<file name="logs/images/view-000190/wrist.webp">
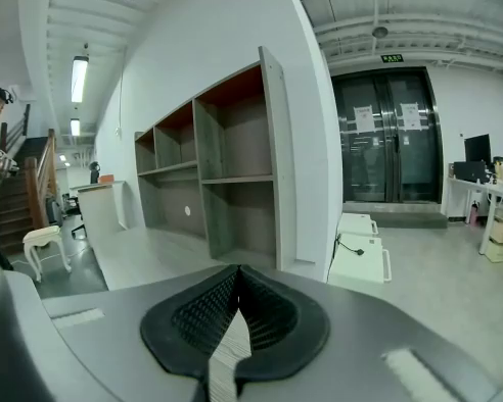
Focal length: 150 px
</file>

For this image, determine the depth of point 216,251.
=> 52.2 cm
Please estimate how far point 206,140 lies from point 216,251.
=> 38.0 cm
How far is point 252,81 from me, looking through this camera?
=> 34.1 cm
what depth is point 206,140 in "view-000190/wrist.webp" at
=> 45.9 cm
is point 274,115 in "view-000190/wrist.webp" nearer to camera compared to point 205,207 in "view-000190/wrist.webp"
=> Yep
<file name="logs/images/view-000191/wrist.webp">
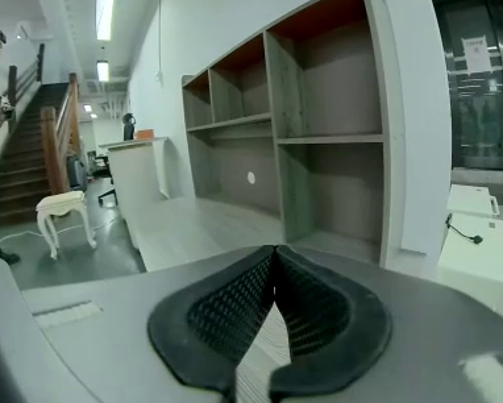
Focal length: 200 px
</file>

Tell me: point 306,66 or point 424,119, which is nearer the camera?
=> Point 424,119
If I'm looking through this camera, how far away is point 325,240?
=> 50.8 cm
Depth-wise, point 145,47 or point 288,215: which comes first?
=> Point 288,215
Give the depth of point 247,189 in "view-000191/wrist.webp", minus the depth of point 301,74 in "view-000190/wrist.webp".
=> 48.2 cm
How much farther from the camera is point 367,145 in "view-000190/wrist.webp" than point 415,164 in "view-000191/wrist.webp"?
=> 192.3 cm
